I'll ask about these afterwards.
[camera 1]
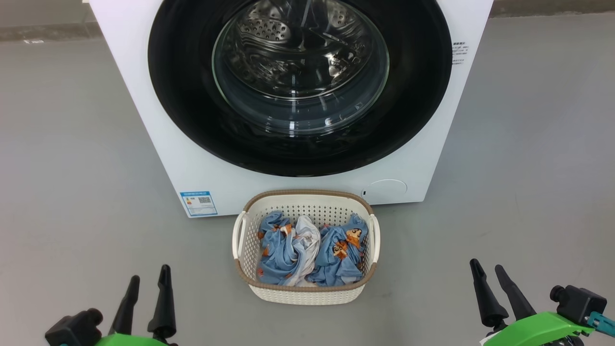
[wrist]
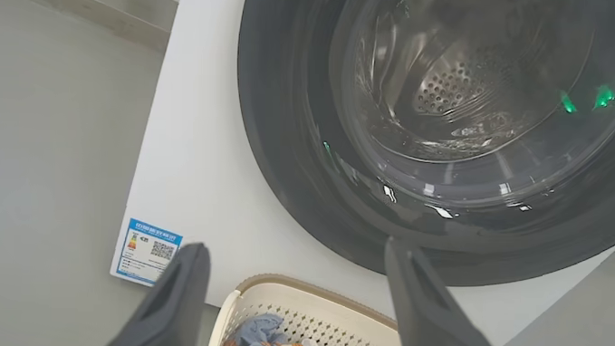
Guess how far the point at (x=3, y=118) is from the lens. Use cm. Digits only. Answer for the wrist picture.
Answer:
74.3
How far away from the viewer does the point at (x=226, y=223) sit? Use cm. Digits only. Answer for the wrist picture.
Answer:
51.7
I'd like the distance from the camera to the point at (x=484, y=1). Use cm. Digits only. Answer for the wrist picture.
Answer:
41.6
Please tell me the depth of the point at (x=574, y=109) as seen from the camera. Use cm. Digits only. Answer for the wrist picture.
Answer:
45.6
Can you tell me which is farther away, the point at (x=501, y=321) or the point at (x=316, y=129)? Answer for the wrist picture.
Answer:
point at (x=501, y=321)
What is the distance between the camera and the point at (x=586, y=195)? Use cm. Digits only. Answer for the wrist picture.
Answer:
46.5
